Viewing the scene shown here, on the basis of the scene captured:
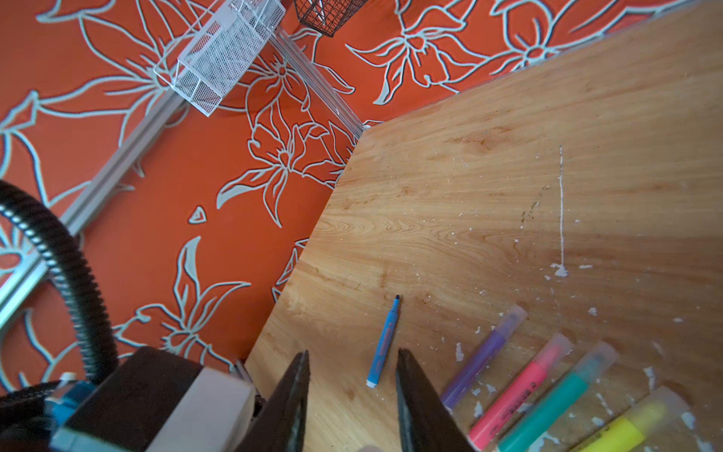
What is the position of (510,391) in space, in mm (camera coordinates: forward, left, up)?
(244, -152, -155)

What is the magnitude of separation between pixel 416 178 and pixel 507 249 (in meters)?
0.238

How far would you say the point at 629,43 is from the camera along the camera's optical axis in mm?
351

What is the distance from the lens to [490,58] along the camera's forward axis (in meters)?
0.512

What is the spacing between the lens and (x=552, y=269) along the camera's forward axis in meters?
0.279

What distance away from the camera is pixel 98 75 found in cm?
48.4

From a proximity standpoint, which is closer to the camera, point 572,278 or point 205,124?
point 572,278

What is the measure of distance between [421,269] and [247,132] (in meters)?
0.539

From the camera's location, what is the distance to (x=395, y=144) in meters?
0.651

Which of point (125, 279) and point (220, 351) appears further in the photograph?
point (220, 351)

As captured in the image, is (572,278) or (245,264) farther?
(245,264)

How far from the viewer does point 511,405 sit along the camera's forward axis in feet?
0.783

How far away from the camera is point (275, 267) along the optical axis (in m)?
0.704

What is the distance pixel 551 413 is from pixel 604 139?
29.7 cm

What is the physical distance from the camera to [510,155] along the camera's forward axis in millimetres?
391

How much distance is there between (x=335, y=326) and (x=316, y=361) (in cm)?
6.5

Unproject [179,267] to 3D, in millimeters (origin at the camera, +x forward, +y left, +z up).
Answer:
(568, 390, -102)

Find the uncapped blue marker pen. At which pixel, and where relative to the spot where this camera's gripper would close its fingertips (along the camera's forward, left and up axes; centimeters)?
(385, 340), offset (27.3, -4.8, -11.5)
